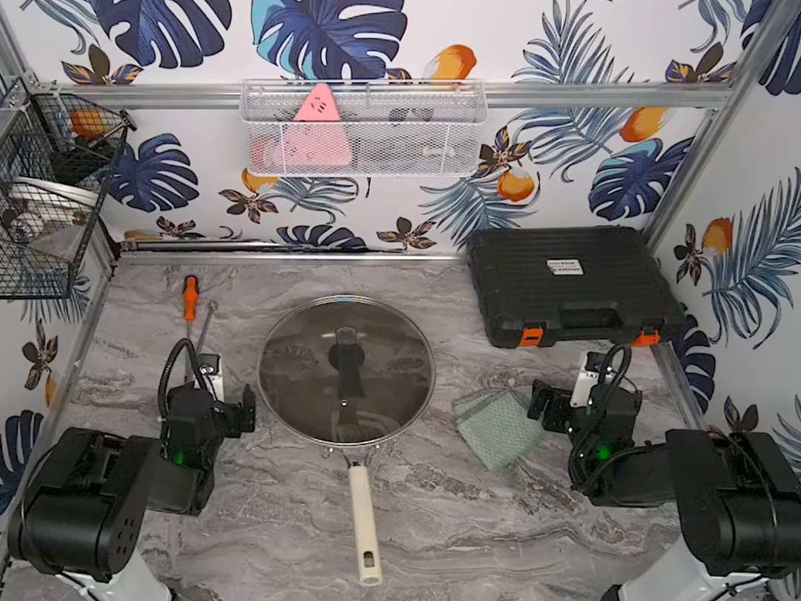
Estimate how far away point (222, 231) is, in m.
1.270
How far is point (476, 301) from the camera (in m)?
1.157
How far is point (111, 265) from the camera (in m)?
1.248
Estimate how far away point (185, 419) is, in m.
0.734
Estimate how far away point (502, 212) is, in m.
1.179
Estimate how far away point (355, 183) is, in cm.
112.0
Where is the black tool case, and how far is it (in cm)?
(586, 280), 111.0 cm
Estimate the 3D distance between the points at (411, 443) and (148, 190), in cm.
74.0
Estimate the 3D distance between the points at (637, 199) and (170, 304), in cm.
100.0
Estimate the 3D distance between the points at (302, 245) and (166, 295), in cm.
32.8
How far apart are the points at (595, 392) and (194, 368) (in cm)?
57.0
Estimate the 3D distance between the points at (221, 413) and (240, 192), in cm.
49.5
